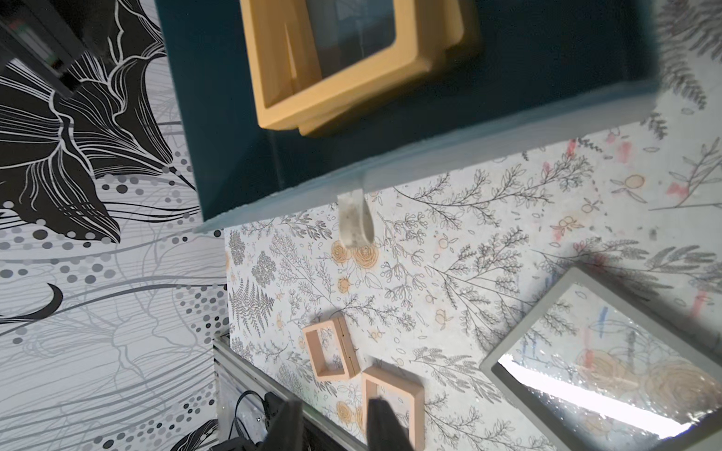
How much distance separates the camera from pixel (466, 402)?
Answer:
29.8 centimetres
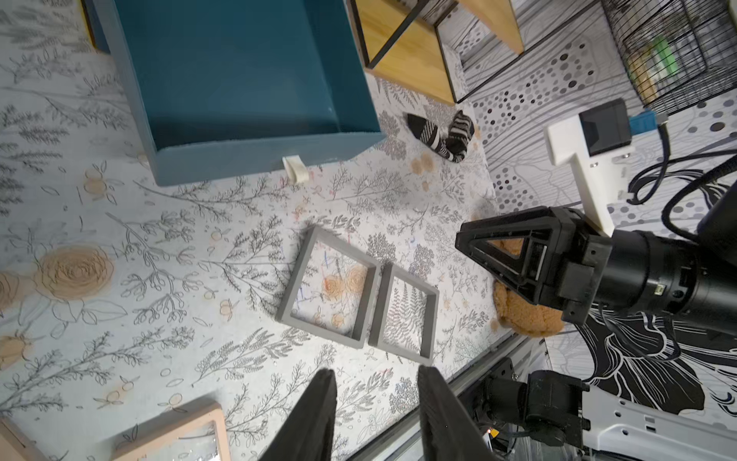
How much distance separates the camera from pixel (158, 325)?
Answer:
22.1 centimetres
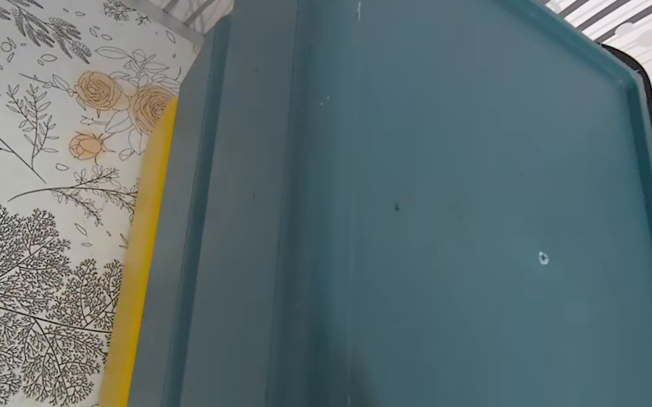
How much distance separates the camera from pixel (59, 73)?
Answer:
28.4 centimetres
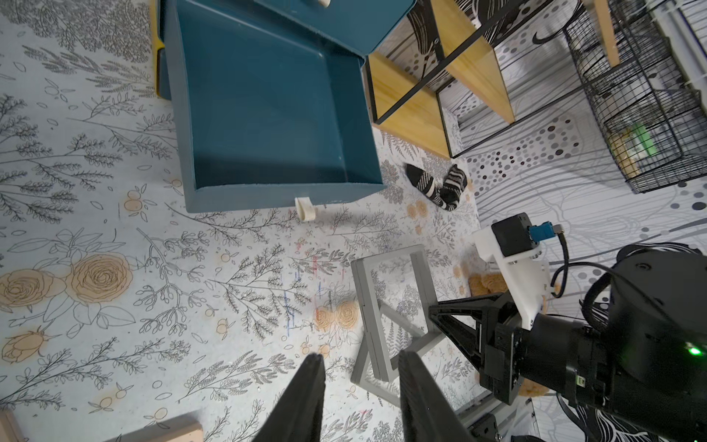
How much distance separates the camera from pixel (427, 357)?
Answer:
43.8 centimetres
